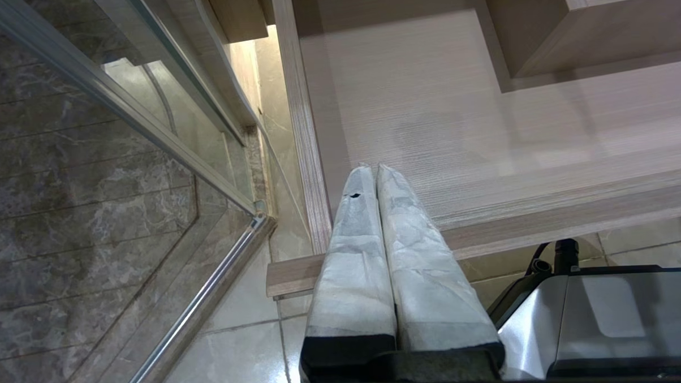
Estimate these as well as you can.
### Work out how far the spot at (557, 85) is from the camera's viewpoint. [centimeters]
about 44.4 centimeters

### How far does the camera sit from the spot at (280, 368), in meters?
about 0.577 meters

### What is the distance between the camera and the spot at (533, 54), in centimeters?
about 39.5 centimeters

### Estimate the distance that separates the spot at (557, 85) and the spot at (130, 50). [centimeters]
about 45.6 centimeters

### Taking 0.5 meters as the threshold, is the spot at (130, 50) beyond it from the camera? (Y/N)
N

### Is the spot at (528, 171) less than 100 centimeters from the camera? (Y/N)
Y

